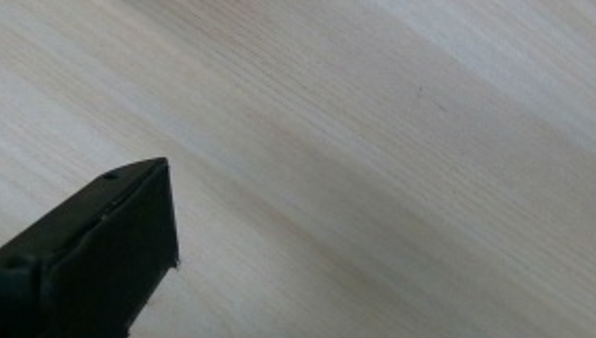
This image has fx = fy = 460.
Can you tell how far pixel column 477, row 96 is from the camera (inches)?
6.3
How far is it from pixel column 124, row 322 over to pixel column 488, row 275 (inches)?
4.9
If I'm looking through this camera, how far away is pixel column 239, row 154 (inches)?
6.5
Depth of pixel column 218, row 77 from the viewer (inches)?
6.6
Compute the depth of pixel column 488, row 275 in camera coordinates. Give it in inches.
6.2
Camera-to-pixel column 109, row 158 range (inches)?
6.6
